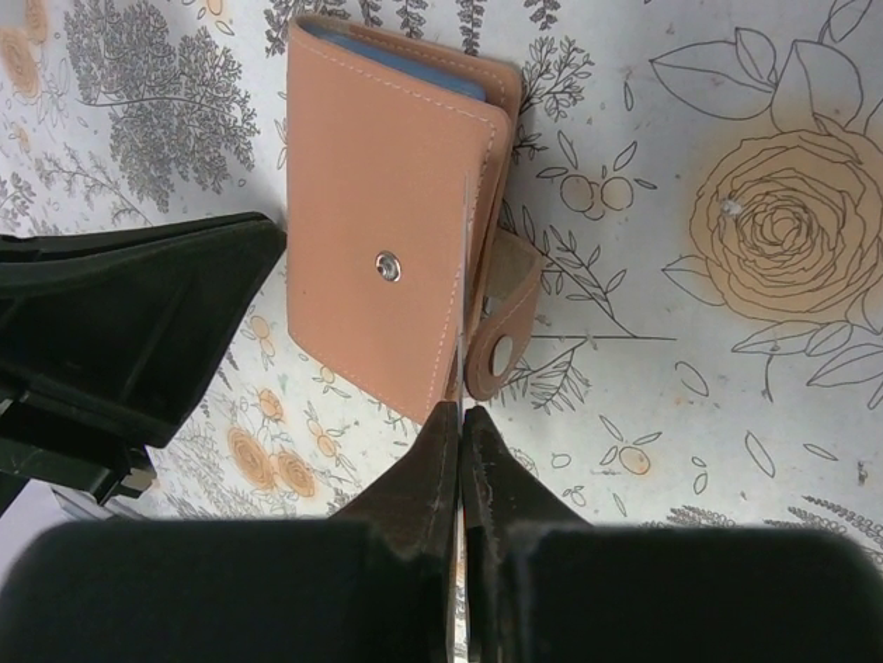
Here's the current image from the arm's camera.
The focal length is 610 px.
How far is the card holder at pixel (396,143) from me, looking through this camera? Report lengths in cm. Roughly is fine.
16 cm, roughly.

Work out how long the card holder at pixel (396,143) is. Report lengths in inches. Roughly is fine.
It measures roughly 4 in.

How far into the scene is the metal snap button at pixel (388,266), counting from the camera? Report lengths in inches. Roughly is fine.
The depth is 7 in.

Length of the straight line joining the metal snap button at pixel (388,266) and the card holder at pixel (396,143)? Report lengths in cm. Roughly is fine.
About 4 cm.

